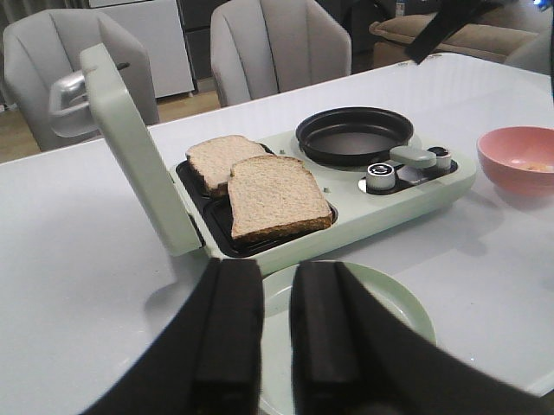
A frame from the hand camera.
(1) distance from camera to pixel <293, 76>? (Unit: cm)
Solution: 148.6 cm
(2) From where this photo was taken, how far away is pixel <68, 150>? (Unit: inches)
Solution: 33.2 in
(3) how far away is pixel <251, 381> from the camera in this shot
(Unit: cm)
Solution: 7.2 cm
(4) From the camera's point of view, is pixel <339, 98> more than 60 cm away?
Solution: yes
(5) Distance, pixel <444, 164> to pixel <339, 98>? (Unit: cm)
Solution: 45.7 cm
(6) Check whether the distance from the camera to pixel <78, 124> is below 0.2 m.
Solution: no
